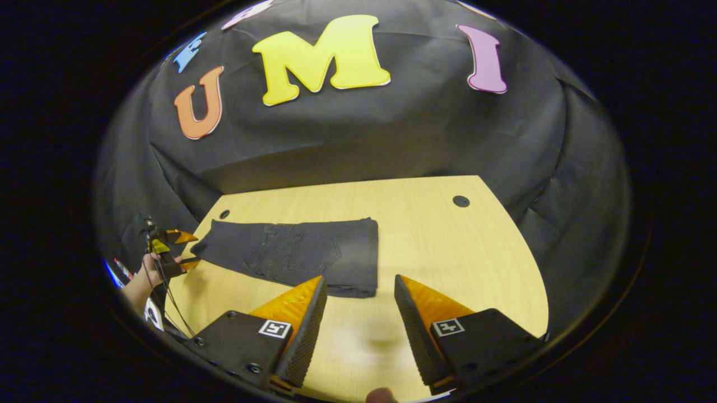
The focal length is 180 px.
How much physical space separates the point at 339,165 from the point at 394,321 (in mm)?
523

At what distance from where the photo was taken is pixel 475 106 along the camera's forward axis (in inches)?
14.27

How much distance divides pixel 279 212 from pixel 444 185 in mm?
565

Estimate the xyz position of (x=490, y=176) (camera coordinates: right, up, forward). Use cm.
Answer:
(49.5, 12.8, 54.2)

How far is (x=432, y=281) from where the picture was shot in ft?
1.060

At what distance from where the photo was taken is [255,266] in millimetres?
364

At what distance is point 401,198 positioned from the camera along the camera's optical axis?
0.538m

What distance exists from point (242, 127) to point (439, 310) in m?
0.725

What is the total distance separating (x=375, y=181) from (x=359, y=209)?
157 mm

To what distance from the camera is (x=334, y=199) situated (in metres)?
0.582

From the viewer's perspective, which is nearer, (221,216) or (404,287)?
(404,287)

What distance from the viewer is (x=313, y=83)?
38.1cm

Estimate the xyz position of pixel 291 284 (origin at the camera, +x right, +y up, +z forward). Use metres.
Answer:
(-0.150, -0.198, 0.343)

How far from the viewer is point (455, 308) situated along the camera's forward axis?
0.085 metres

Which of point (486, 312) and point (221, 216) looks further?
point (221, 216)

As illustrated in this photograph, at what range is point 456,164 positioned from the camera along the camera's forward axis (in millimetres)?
535

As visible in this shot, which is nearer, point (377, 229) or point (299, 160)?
point (377, 229)

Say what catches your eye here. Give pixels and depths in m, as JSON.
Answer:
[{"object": "light wooden bench", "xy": [448, 252], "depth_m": 0.370}]
